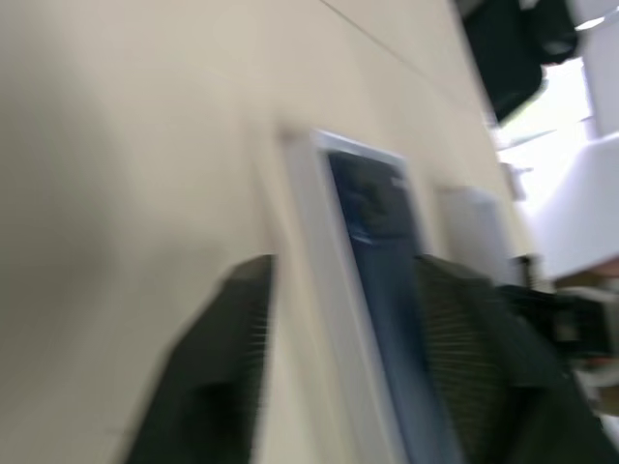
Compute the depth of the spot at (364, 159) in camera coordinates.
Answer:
The camera is 21.2 cm from the spot at (364, 159).
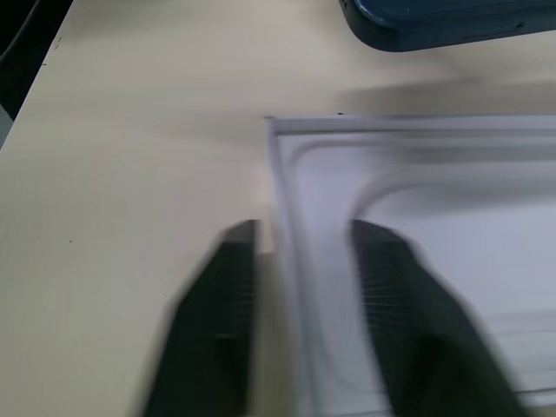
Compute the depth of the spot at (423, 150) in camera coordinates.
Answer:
The camera is 12.5 cm from the spot at (423, 150).
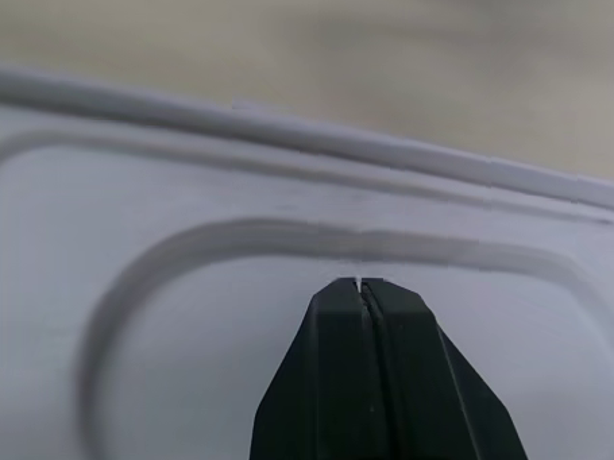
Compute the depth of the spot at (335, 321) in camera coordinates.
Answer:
The camera is 7.4 cm from the spot at (335, 321).
